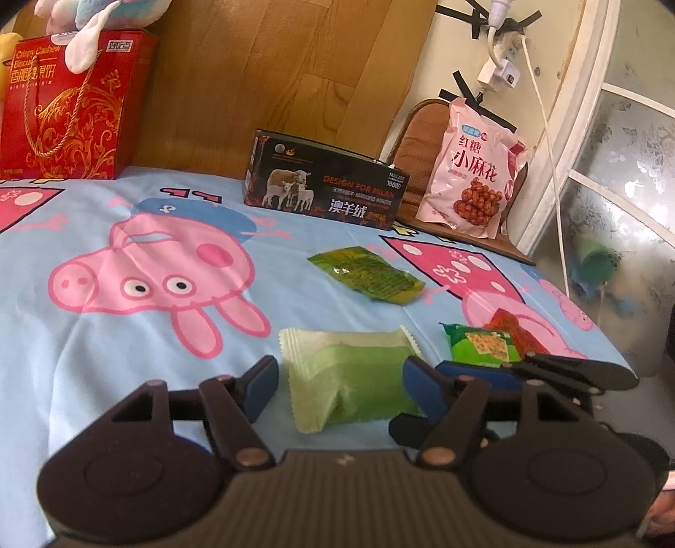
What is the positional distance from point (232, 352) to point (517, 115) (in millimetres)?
742

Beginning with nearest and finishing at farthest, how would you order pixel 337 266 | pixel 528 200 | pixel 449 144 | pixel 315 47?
pixel 337 266 → pixel 315 47 → pixel 449 144 → pixel 528 200

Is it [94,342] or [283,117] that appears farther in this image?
[283,117]

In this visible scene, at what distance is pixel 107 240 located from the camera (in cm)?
19.5

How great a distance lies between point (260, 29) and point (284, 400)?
485 mm

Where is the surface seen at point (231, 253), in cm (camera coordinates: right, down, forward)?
(-9.2, -3.0, 24.2)

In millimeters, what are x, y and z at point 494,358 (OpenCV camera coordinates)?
(109, 50, 208)

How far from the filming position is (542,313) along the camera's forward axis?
36.6 cm

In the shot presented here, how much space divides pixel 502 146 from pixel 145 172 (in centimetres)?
60.1

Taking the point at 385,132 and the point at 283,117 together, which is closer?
the point at 283,117

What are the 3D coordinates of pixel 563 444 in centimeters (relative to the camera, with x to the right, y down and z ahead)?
(4.9, 3.5, 5.1)

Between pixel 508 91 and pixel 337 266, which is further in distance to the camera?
pixel 508 91

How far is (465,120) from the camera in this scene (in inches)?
17.76

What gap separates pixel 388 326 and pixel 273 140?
0.236 m

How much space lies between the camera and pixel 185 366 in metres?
0.140

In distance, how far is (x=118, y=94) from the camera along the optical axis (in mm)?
243

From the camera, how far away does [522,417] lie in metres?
0.067

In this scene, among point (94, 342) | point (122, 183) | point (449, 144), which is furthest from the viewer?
point (449, 144)

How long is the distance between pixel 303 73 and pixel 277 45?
0.063 metres

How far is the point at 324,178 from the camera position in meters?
0.357

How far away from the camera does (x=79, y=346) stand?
4.61 inches

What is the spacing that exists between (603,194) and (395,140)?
19.91 inches

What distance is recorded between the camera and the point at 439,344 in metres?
0.231
